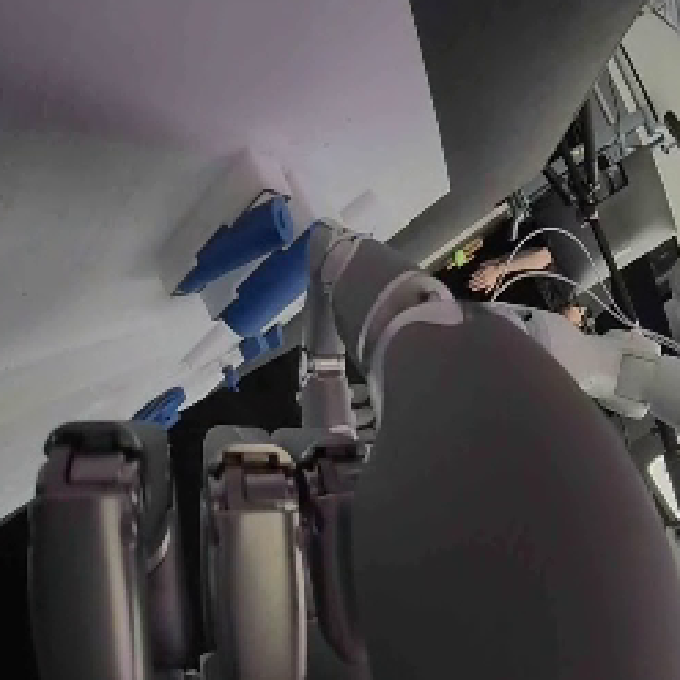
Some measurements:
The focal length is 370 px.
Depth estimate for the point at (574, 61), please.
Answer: approx. 21 cm
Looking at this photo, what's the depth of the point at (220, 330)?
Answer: approx. 26 cm
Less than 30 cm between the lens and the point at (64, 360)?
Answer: yep
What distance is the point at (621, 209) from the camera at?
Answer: approx. 123 cm
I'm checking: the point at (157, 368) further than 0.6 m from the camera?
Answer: nope
